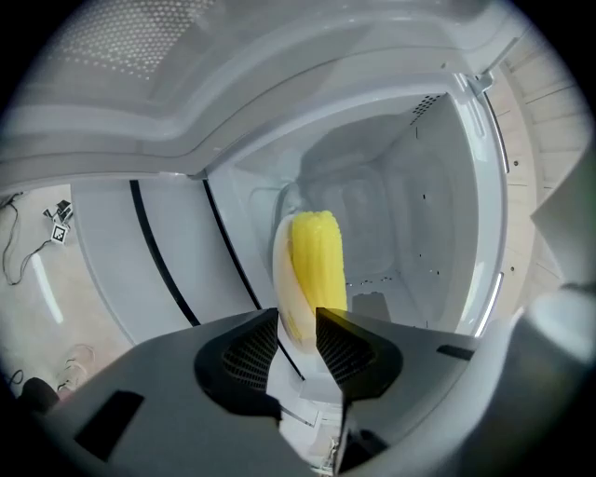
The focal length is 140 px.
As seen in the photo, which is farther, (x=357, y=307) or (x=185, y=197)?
(x=357, y=307)

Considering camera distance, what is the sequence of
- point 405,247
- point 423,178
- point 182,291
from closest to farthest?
point 182,291
point 423,178
point 405,247

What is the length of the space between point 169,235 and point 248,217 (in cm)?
7.0

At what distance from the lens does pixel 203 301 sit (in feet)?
0.354

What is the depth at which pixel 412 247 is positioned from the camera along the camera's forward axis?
0.757ft

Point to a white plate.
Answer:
(282, 279)

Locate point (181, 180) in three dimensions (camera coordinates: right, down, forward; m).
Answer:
(-0.107, -0.054, 0.102)

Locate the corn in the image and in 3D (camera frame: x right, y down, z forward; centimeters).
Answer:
(317,261), at (1.5, 1.7, 10.7)

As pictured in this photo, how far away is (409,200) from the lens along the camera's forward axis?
0.206 meters

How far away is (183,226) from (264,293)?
0.099m

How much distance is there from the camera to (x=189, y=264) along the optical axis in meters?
0.104

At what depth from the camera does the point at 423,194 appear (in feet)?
0.548

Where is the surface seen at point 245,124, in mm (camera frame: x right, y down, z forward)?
(-33, -73, 72)

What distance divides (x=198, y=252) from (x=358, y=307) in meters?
0.294

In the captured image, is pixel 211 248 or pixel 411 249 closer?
pixel 211 248

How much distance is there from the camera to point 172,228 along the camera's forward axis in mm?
95

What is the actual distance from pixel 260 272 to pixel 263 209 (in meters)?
0.065

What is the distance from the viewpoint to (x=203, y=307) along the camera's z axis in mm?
106

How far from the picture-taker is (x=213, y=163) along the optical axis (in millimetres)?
105
